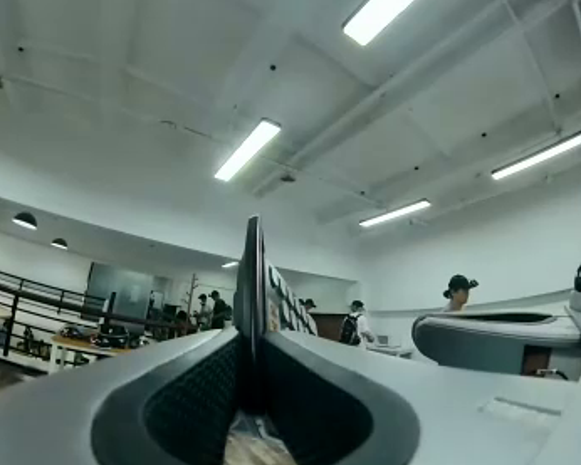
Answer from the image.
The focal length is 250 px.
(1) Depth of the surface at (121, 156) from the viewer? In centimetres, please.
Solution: 322.3 centimetres.
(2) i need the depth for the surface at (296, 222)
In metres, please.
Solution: 4.994 metres.
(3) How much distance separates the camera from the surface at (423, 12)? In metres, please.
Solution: 1.647 metres.
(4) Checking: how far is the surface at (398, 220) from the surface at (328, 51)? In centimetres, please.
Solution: 360.8 centimetres.
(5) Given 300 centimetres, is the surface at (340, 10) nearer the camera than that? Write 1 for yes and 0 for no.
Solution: 1
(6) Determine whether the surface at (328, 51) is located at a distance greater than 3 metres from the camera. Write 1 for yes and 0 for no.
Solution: 0
